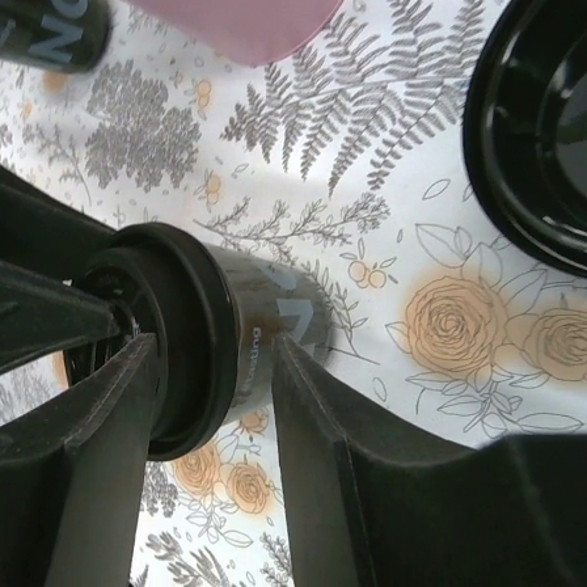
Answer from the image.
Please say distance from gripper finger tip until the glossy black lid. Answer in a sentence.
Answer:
Measured at the fingertips, my distance to the glossy black lid is 11.1 cm.
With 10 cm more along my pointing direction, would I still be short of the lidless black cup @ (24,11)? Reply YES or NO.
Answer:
YES
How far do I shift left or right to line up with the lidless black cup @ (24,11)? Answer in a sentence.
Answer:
For the fingers to line up with the lidless black cup @ (24,11), the hand should shift 12.1 cm to the left.
